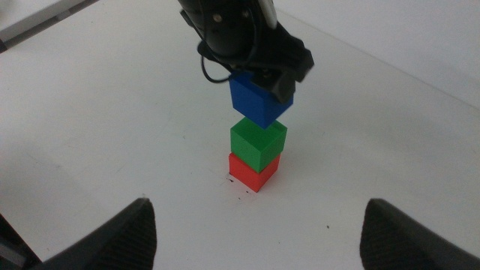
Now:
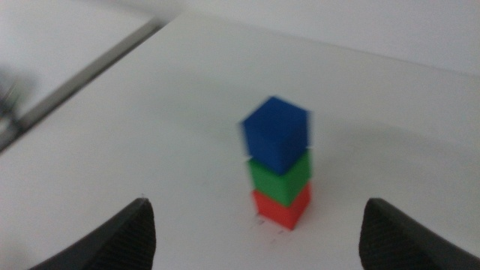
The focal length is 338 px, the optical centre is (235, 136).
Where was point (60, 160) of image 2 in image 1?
[38, 91]
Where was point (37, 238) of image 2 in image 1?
[13, 164]
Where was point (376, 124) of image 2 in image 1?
[344, 110]
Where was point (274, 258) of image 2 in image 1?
[238, 213]
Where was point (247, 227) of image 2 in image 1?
[217, 184]
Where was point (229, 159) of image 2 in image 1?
[209, 119]
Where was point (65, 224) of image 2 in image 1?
[42, 155]
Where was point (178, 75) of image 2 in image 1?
[166, 24]
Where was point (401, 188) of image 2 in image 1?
[354, 170]
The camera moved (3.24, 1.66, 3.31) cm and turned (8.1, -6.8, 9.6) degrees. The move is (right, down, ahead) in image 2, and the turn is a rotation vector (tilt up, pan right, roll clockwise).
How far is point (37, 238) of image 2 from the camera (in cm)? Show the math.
In image 1: (13, 164)
Lens distortion: small
With the camera's turn undone = (13, 164) rotated by (-8.1, 6.8, -9.6) degrees = (72, 242)
Disparity in x = 72 - 37 = 35 px
Pixels from centre = 72 - 235 = -163 px
Depth = (focal length · move right - pixels from centre · move ahead) / disparity = (338 · 3.24 - (-163) · 3.31) / 35 = (1095.12 - (-539.53)) / 35 = 1634.65 / 35 = 46.7 cm
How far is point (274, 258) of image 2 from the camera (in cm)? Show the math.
In image 1: (238, 213)
Lens distortion: small
With the camera's turn undone = (238, 213) rotated by (-8.1, 6.8, -9.6) degrees = (297, 261)
Disparity in x = 297 - 274 = 23 px
Pixels from centre = 297 - 235 = 62 px
Depth = (focal length · move right - pixels from centre · move ahead) / disparity = (338 · 3.24 - 62 · 3.31) / 23 = (1095.12 - 205.22) / 23 = 889.9 / 23 = 38.7 cm
